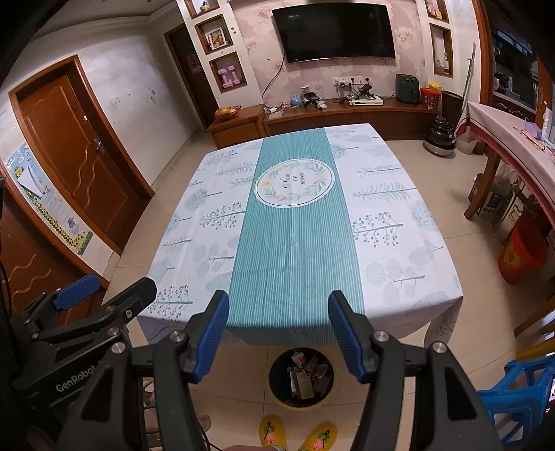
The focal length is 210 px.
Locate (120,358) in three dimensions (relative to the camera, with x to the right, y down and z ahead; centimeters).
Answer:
(-6.3, 4.8, 5.6)

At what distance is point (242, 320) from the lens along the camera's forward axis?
32.5 cm

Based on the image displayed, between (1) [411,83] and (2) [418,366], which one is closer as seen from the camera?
(2) [418,366]

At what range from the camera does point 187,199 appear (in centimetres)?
59.8

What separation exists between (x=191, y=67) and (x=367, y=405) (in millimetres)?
3916

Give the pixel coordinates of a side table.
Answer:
(513, 149)

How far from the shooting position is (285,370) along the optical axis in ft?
2.305

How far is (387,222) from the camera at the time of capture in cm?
37.3

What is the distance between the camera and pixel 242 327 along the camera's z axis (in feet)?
1.061

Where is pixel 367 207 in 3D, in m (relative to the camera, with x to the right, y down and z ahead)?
(0.184, -0.066, 0.408)

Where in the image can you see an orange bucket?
(526, 250)

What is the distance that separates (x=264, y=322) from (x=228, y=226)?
24.3 centimetres

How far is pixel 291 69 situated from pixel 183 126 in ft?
6.564

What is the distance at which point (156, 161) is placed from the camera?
226.8 cm

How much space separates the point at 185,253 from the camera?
0.453m

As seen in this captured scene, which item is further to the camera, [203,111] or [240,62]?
[203,111]

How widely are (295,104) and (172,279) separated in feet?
6.620

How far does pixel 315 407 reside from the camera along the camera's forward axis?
1.635 feet

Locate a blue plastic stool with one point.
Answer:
(513, 399)

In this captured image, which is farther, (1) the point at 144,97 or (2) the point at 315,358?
(1) the point at 144,97
